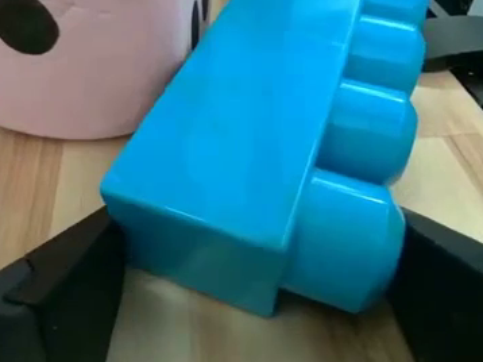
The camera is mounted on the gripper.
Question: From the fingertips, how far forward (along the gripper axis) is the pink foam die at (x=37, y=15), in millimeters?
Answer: 7 millimeters or so.

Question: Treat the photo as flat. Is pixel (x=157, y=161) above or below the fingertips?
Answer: In the photo, pixel (x=157, y=161) is above the fingertips.

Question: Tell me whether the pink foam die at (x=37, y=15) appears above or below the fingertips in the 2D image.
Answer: In the 2D image, the pink foam die at (x=37, y=15) is above the fingertips.

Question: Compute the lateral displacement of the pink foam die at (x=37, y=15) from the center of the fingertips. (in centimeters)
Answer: Maybe 5.2 centimeters to the left.

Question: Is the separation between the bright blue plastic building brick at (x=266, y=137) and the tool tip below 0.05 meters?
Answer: Yes.

